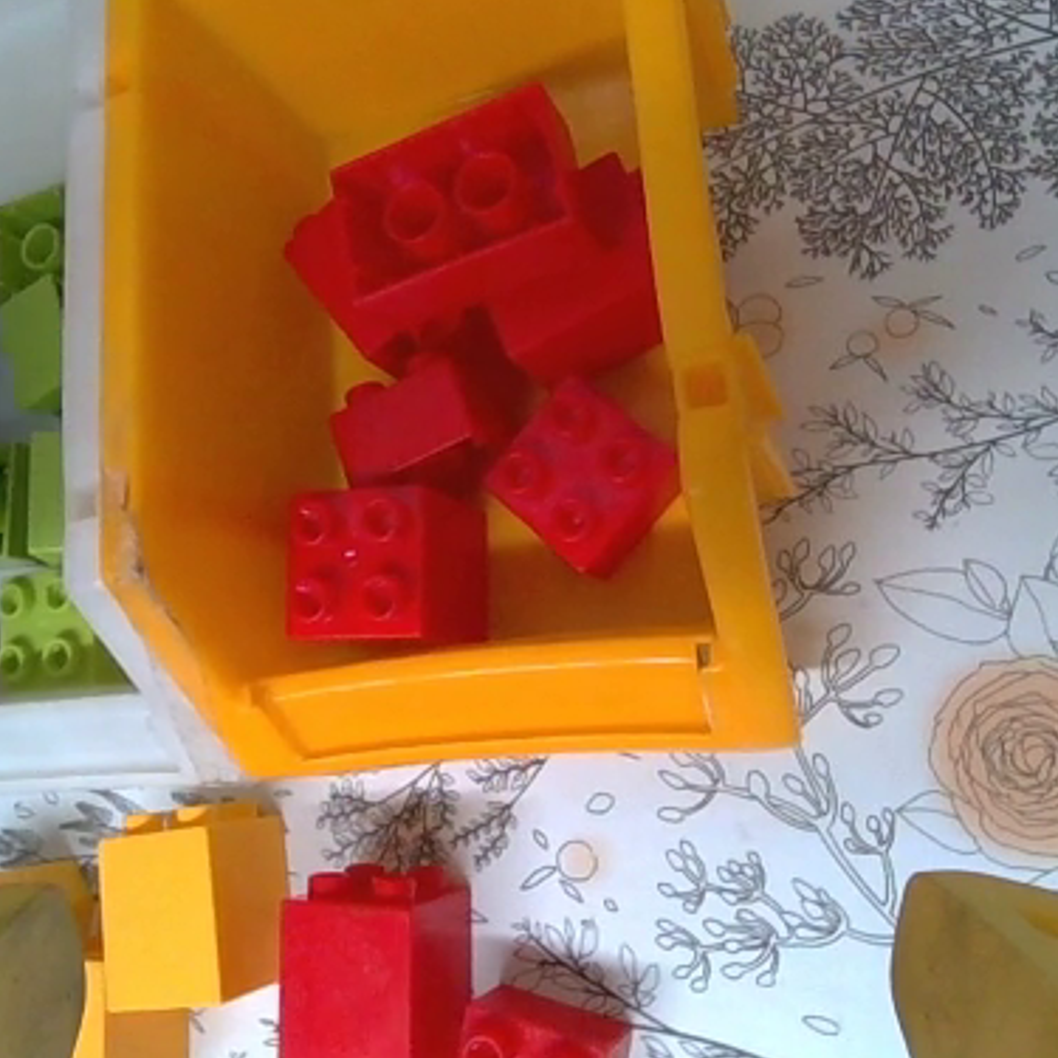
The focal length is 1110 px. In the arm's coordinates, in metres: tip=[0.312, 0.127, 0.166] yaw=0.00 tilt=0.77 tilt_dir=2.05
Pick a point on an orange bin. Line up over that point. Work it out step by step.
Orange bin: pixel (325, 15)
Going straight down, the gripper lands at: (780, 826)
Error right in the picture ≈ -0.076 m
Error up in the picture ≈ 0.178 m
Picture right, in the arm's axes = (cos(yaw), sin(yaw)) = (cos(0.00), sin(0.00)) = (1.000, 0.000)
Picture up, in the arm's axes = (-sin(yaw), cos(yaw)) = (0.000, 1.000)
Move = error right × picture right + error up × picture up = -0.076 × (1.000, 0.000) + 0.178 × (0.000, 1.000) = (-0.076, 0.178) m
Goal = tip + move = (0.312, 0.127) + (-0.076, 0.178) = (0.236, 0.305) m
Distance to move = √((-0.076)² + 0.178²) = 0.194 m
Lined up before the move (within 0.02 m)? 0.194 ≥ 0.02, so no
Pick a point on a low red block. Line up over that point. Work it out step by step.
Low red block: pixel (588, 481)
Going straight down, the gripper lands at: (780, 826)
Error right in the picture ≈ -0.030 m
Error up in the picture ≈ 0.072 m
Picture right, in the arm's axes = (cos(yaw), sin(yaw)) = (cos(0.00), sin(0.00)) = (1.000, 0.000)
Picture up, in the arm's axes = (-sin(yaw), cos(yaw)) = (0.000, 1.000)
Move = error right × picture right + error up × picture up = -0.030 × (1.000, 0.000) + 0.072 × (0.000, 1.000) = (-0.030, 0.072) m
Goal = tip + move = (0.312, 0.127) + (-0.030, 0.072) = (0.282, 0.199) m
Distance to move = √((-0.030)² + 0.072²) = 0.078 m
Lined up before the move (within 0.02 m)? 0.078 ≥ 0.02, so no
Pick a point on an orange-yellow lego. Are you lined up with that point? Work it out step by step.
Orange-yellow lego: pixel (198, 876)
Going straight down, the gripper lands at: (780, 826)
Error right in the picture ≈ -0.123 m
Error up in the picture ≈ -0.009 m
Picture right, in the arm's axes = (cos(yaw), sin(yaw)) = (cos(0.00), sin(0.00)) = (1.000, 0.000)
Picture up, in the arm's axes = (-sin(yaw), cos(yaw)) = (0.000, 1.000)
Move = error right × picture right + error up × picture up = -0.123 × (1.000, 0.000) + (-0.009) × (0.000, 1.000) = (-0.123, -0.009) m
Goal = tip + move = (0.312, 0.127) + (-0.123, -0.009) = (0.189, 0.118) m
Distance to move = √((-0.123)² + (-0.009)²) = 0.123 m
Lined up (within 0.02 m)? 0.123 ≥ 0.02, so no
